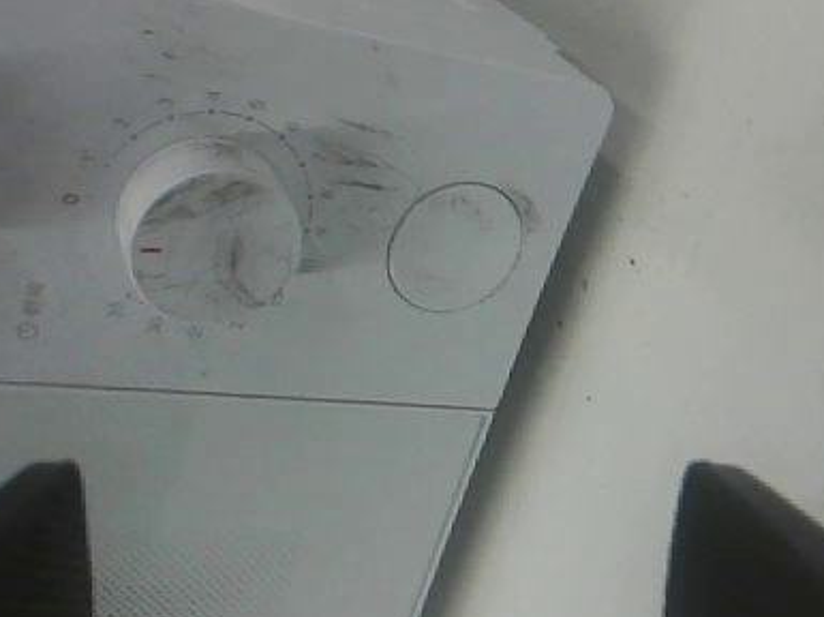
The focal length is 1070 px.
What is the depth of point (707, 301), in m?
0.244
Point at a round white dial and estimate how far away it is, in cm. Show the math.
Position in the image: (208, 213)
Edges: (170, 146), (245, 314)
Size in the image = √((245 - 170)² + (314 - 146)²) = 184 px
Real size ≈ 3.9 cm
Depth = focal length · real size / size in the image = 1070 · 3.9 / 184 = 22.7 cm
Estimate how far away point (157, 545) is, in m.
0.276
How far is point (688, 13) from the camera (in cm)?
26.3
